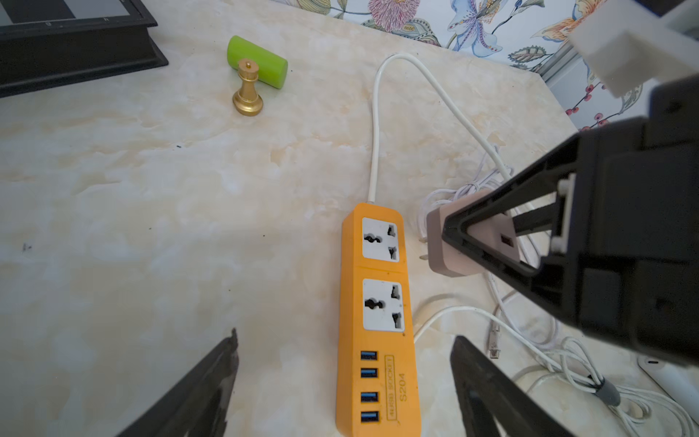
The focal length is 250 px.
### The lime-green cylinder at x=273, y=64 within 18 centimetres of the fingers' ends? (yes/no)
No.

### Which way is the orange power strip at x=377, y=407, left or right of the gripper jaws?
Should be right.

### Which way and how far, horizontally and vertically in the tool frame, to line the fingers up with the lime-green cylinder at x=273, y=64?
It's 7.7 centimetres left and 10.2 centimetres up in the gripper's frame.

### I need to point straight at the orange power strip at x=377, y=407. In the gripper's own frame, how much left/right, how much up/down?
The alignment correction needed for the orange power strip at x=377, y=407 in the gripper frame is 1.9 centimetres right and 8.2 centimetres down.

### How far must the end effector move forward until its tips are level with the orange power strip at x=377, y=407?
2.3 centimetres forward.

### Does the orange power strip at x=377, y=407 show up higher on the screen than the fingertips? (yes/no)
No.

